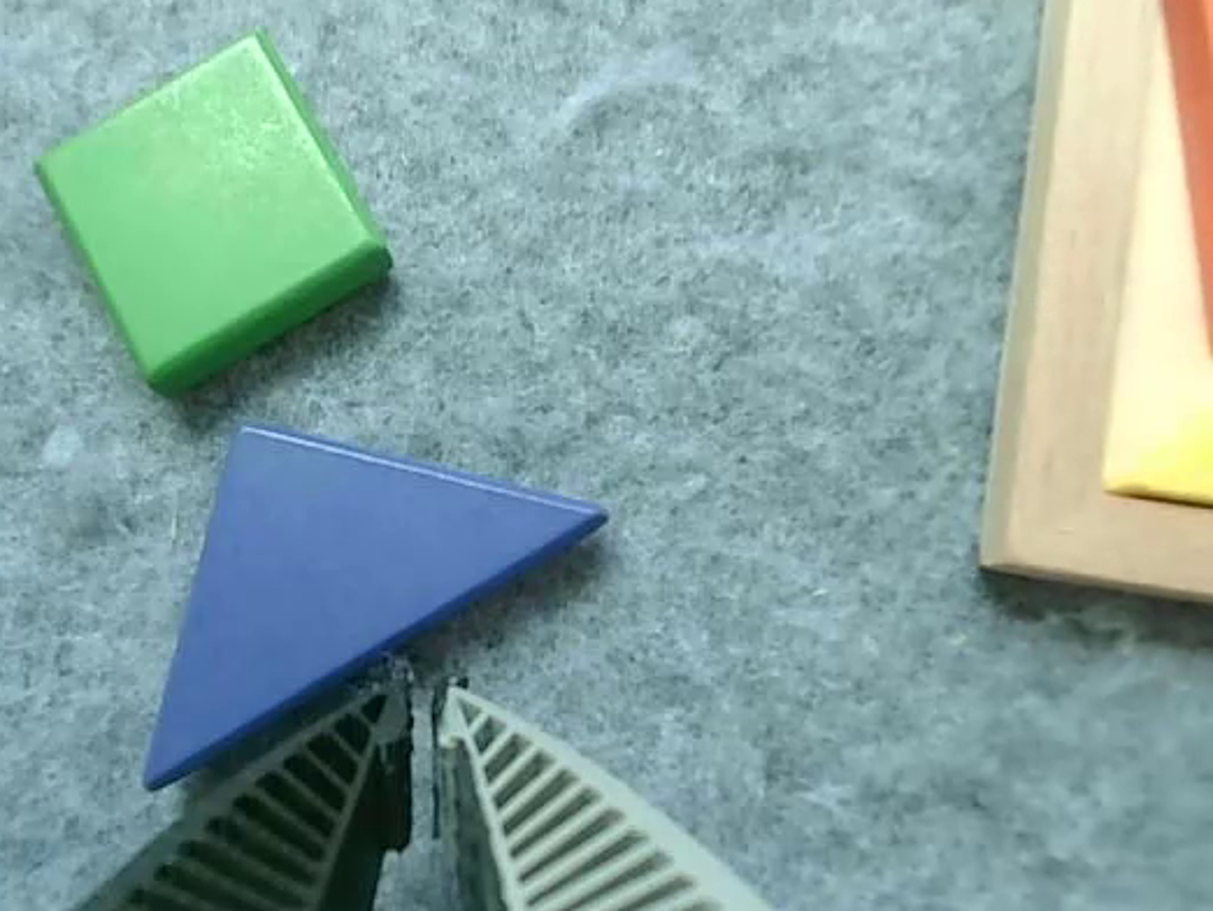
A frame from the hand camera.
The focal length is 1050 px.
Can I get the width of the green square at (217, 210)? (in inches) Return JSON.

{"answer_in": 1.4}

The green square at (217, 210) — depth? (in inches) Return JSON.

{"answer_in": 5.3}

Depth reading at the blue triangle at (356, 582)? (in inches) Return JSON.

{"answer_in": 5.0}

